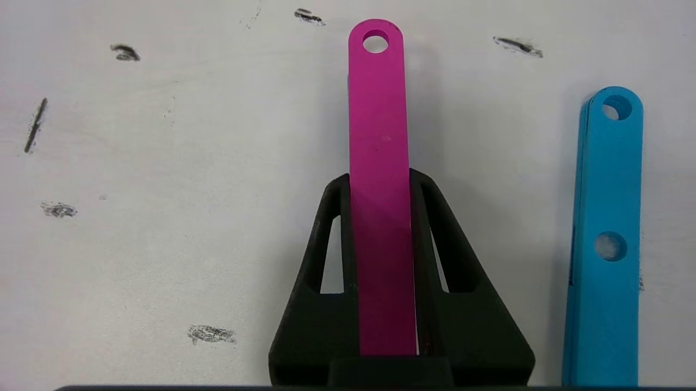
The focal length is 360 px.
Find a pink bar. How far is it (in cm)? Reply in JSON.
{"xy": [378, 178], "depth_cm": 12.2}
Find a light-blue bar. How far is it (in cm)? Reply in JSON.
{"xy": [606, 238], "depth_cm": 12.1}
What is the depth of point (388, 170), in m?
0.12
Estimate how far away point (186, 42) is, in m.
0.16
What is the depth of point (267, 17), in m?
0.16
